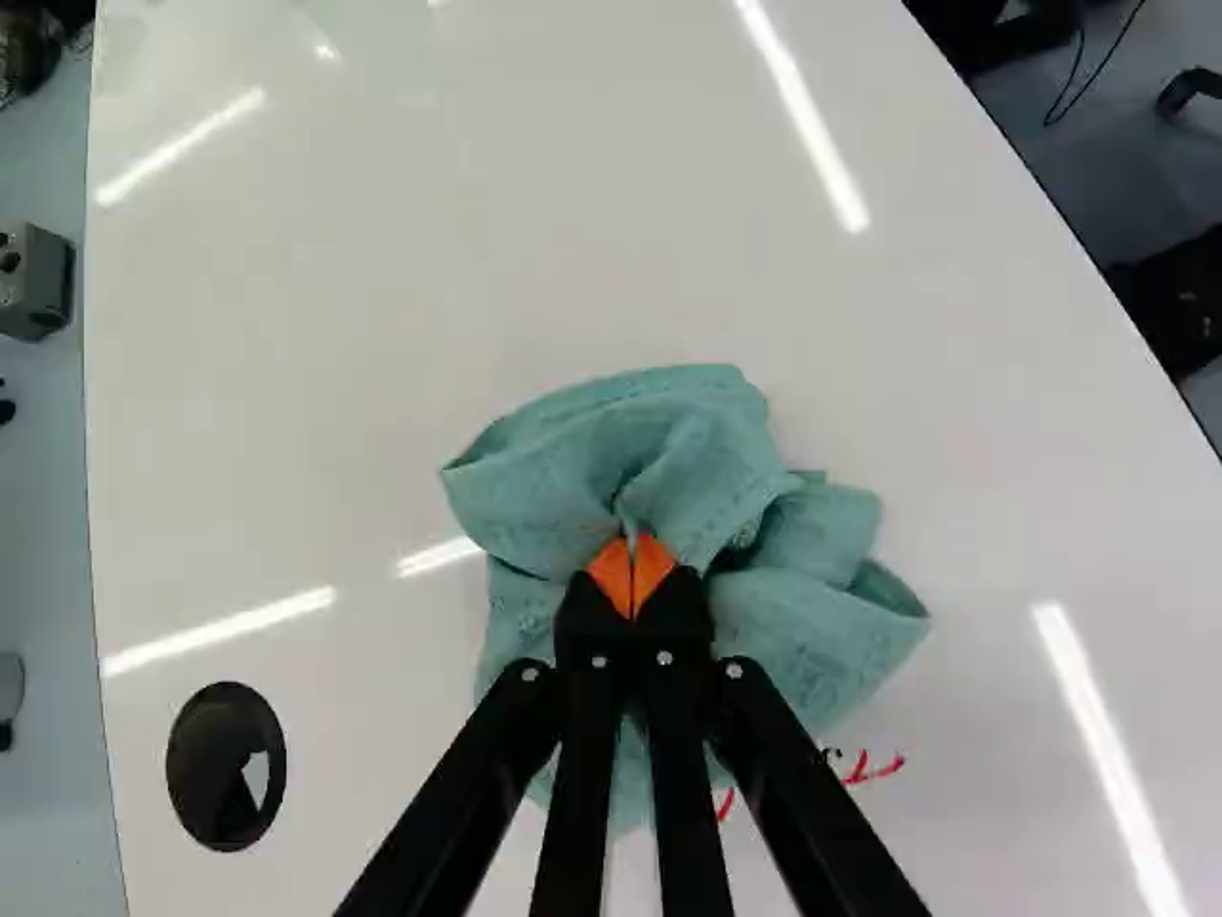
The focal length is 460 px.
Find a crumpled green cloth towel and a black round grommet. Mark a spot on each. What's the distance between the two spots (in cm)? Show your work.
Crumpled green cloth towel: at (669, 449), depth ≈ 17.4 cm
Black round grommet: at (226, 767), depth ≈ 23.7 cm
Gap in the image plane ≈ 28.4 cm
Depth gap = 23.7 - 17.4 = 6.3 cm
Distance = sqrt(gap in the image plane^2 + depth gap^2) = sqrt(28.4^2 + 6.3^2) = 29.1 cm
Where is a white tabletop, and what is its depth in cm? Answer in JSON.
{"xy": [384, 251], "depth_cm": 27.7}
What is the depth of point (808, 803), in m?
0.092
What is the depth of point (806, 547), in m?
0.185
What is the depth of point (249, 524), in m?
0.260
